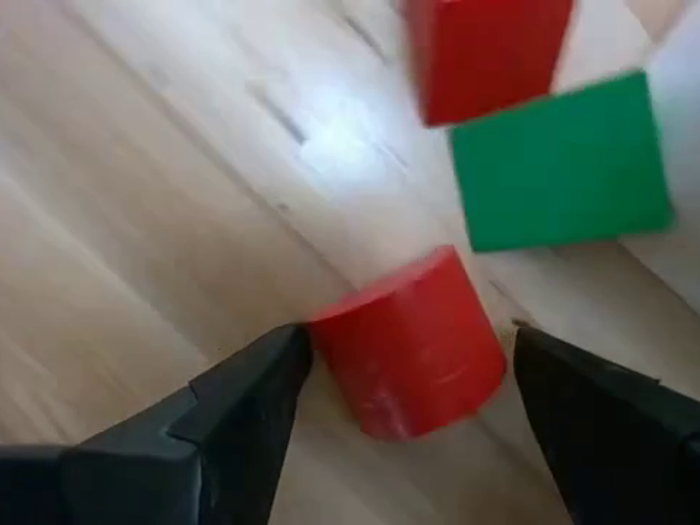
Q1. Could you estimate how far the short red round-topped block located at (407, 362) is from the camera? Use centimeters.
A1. 9.2 cm

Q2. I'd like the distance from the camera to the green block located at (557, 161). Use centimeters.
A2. 9.3 cm

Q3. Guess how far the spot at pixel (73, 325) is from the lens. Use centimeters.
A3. 10.3 cm

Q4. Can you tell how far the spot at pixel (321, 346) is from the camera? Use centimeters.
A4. 10.2 cm

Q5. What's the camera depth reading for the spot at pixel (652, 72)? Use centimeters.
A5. 10.8 cm

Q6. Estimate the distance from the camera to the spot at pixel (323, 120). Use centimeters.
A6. 10.5 cm

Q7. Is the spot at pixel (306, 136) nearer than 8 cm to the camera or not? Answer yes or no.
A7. no

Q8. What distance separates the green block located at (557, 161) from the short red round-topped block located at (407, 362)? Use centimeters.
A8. 5.0 cm

